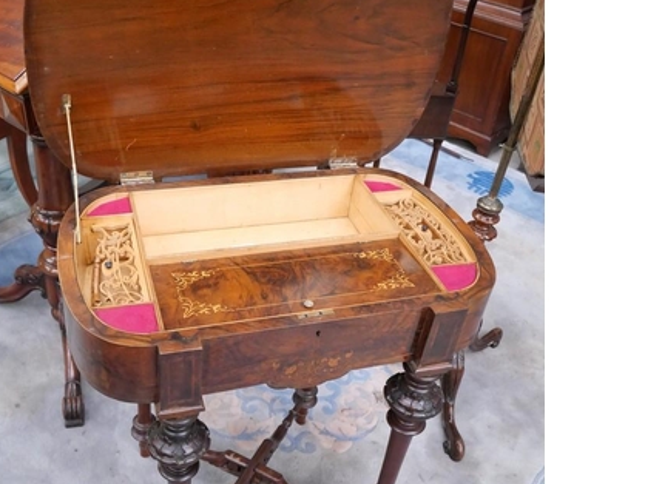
how big is the interior compartment seen at column 253, row 247 lengthwise
(Unit: m) A rough figure will do. Tell me briefly. Answer: 0.6 metres or so.
The interior compartment seen at column 253, row 247 is how far from the turned wooden leg seen at column 405, row 426, in m? A rough figure will do. Tell me briefly. Answer: ~0.4 metres
